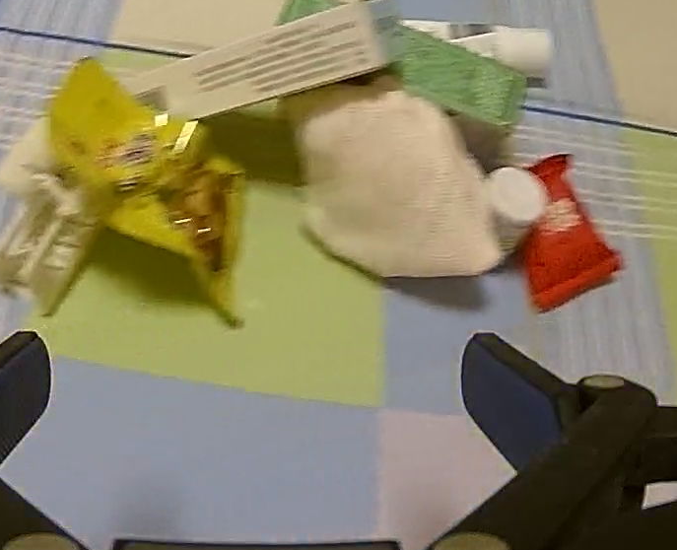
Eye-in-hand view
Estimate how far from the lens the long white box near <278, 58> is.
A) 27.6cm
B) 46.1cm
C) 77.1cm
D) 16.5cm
A) 27.6cm

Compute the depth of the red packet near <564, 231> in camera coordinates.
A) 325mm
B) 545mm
A) 325mm

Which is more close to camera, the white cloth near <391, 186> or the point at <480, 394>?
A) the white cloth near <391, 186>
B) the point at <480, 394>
B) the point at <480, 394>

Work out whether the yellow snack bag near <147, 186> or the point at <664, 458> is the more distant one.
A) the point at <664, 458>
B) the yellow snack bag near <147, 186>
B) the yellow snack bag near <147, 186>

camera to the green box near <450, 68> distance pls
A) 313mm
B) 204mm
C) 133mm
A) 313mm

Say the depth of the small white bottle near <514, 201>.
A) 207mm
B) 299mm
B) 299mm

